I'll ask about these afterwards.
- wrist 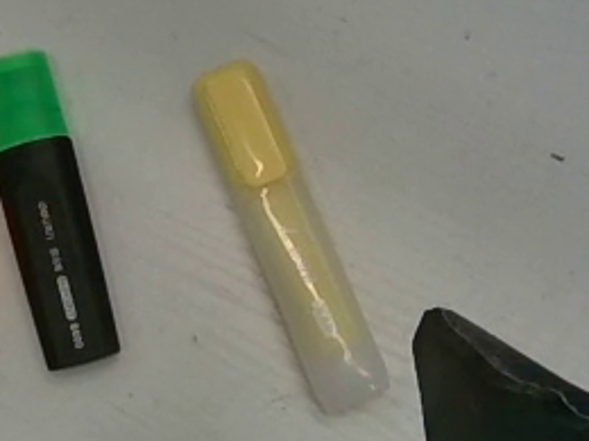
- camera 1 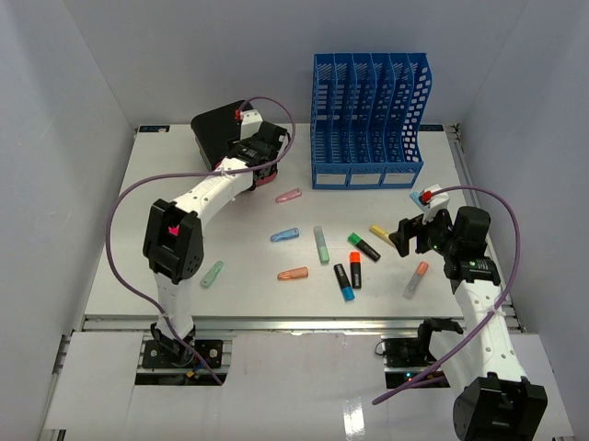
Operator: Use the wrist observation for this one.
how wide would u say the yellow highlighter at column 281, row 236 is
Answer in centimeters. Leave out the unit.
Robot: 2.4
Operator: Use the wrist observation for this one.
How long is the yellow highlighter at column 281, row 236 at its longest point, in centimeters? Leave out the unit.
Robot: 11.8
